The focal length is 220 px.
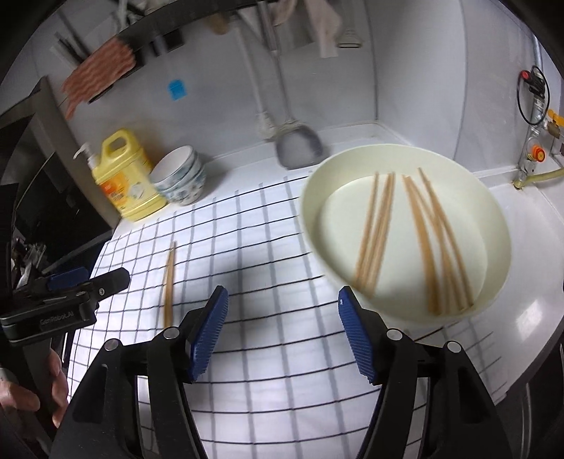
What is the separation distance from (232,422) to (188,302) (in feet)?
0.584

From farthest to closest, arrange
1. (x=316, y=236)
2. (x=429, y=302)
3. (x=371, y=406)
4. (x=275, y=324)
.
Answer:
(x=316, y=236)
(x=275, y=324)
(x=429, y=302)
(x=371, y=406)

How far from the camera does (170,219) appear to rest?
1.322ft

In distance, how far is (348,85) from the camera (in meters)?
0.383

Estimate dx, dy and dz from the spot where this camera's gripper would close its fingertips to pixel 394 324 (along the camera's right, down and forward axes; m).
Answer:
(0.098, 0.038, 0.036)

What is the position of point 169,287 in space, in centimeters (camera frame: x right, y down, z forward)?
(-18.1, 7.4, 30.7)

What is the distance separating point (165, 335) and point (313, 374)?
183mm

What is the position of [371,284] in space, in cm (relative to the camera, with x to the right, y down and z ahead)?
(10.0, 4.9, 22.7)

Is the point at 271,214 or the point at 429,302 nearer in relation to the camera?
the point at 429,302

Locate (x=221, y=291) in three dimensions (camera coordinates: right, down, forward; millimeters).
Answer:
(-32, 27, 109)

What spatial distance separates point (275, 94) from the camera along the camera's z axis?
381 mm

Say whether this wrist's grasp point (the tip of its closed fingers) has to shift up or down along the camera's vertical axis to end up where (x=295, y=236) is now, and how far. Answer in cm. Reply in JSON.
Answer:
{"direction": "up", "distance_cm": 4.3}

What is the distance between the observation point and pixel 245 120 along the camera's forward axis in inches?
16.52

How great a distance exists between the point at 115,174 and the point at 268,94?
1.214ft

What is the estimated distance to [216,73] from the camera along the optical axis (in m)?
0.325

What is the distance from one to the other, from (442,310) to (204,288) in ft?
1.023

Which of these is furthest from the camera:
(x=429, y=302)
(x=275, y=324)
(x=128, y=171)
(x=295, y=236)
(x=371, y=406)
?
(x=128, y=171)

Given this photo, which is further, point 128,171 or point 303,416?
point 128,171

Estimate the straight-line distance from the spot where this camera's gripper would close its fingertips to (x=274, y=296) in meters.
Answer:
0.143

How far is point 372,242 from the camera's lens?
0.261 meters

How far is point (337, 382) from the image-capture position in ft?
0.611

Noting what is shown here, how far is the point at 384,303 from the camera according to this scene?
0.209 metres

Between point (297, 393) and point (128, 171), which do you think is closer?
point (297, 393)

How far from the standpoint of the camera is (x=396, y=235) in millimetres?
258

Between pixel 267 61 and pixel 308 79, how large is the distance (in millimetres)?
96

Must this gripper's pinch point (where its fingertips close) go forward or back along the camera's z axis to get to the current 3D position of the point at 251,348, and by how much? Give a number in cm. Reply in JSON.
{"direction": "forward", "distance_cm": 10.0}

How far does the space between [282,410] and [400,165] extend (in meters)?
0.390
